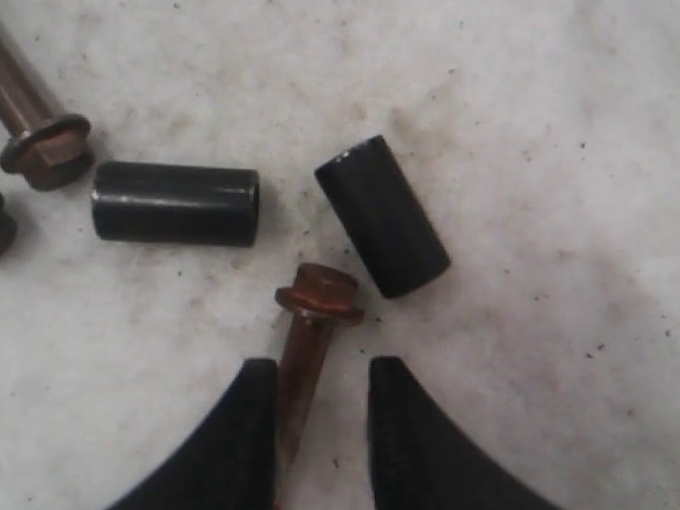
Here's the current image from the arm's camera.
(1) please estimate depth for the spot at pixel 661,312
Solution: 6 in
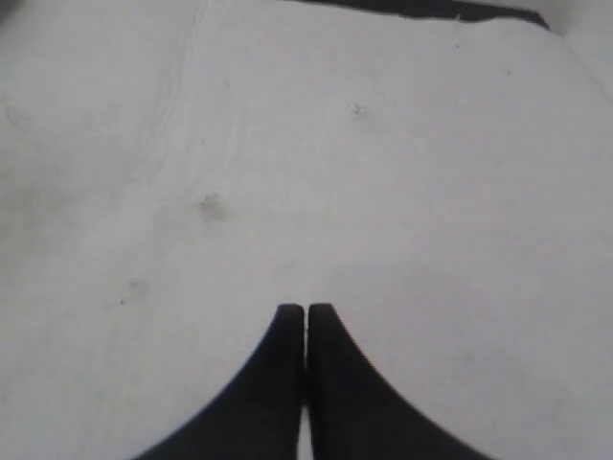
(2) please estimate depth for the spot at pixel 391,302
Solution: 10 in
